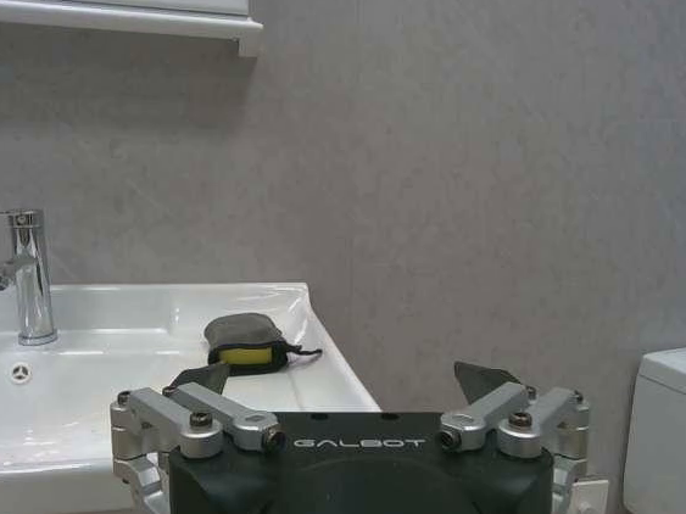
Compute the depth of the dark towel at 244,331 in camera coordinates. ~598 mm
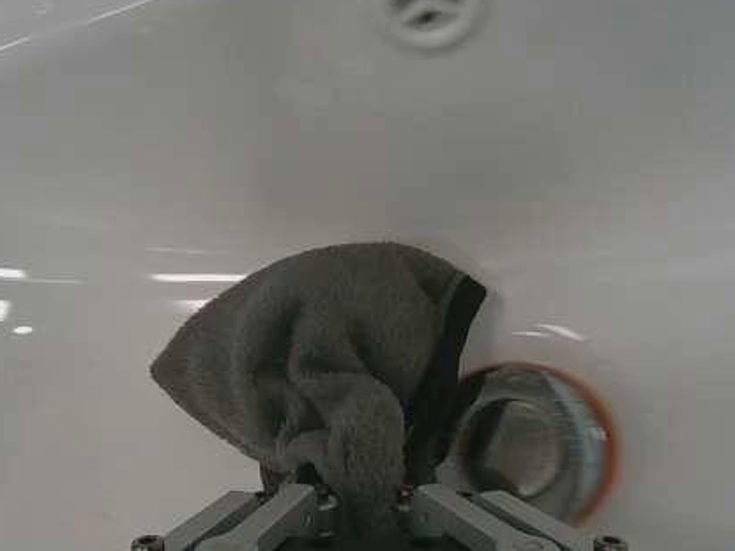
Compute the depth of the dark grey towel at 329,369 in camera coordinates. ~203 mm
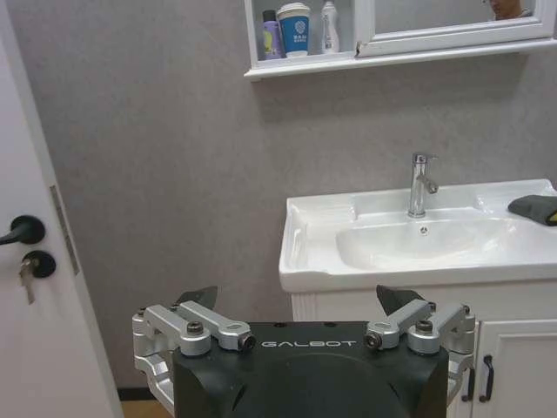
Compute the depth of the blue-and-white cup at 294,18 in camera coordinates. ~881 mm
